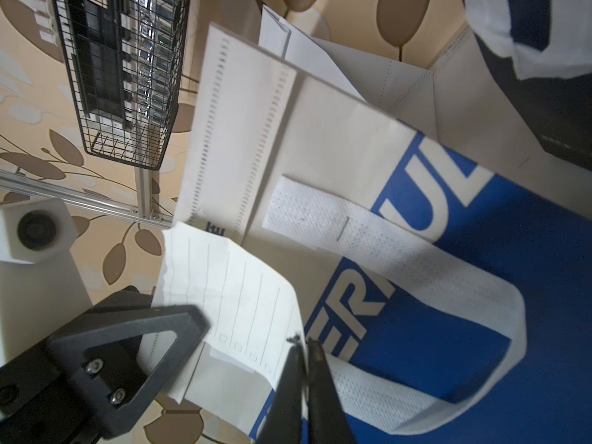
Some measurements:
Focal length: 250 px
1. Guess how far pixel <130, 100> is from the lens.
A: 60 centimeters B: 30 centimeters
B
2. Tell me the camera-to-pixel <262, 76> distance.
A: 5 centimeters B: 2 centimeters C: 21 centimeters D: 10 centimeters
D
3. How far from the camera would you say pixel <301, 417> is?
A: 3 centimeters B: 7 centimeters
B
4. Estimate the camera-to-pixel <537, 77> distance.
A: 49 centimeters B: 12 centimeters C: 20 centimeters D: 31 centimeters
B
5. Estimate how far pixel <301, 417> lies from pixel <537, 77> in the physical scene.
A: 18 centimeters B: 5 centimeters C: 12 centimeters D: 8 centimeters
A
